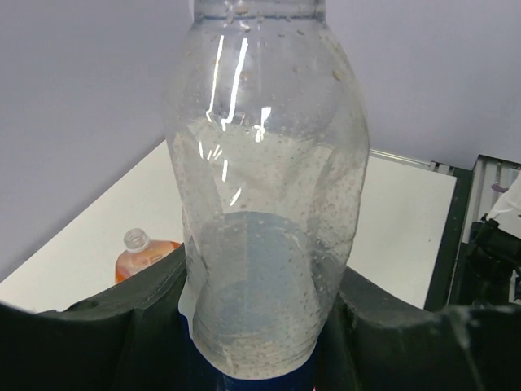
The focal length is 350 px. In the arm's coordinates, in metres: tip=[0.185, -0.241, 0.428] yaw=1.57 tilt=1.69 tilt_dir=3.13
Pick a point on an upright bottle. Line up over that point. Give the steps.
Upright bottle: at (269, 163)
Going straight down, the gripper lands: below the picture
Gap right in the picture: about 0.010 m
Gap up in the picture: about -0.042 m (as if seen from straight overhead; perspective puts the point's pixel above the landing spot)
Picture right, in the arm's axes = (cos(yaw), sin(yaw)) = (cos(1.57), sin(1.57)) = (0.001, 1.000)
Picture up, in the arm's axes = (-sin(yaw), cos(yaw)) = (-1.000, 0.001)
Move = gap right * picture right + gap up * picture up = 0.010 * (0.001, 1.000) + (-0.042) * (-1.000, 0.001) = (0.042, 0.010) m
New position = tip + move = (0.185, -0.241) + (0.042, 0.010) = (0.227, -0.231) m
Length of the move = sqrt(0.042^2 + 0.010^2) = 0.043 m
Lined up already (within 0.02 m)? 0.043 >= 0.02, so no
